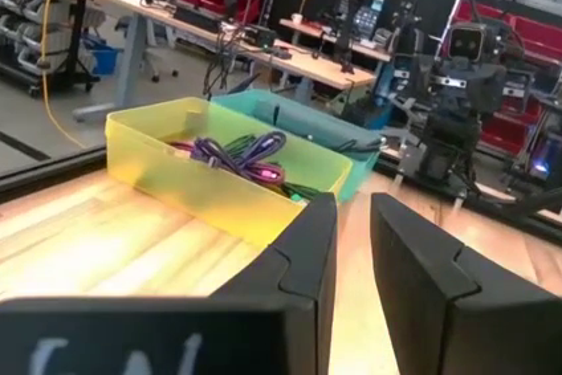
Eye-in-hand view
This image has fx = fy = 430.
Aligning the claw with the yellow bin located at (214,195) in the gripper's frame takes 0.115 m left and 0.146 m down.
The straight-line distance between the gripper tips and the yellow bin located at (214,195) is 0.348 m.
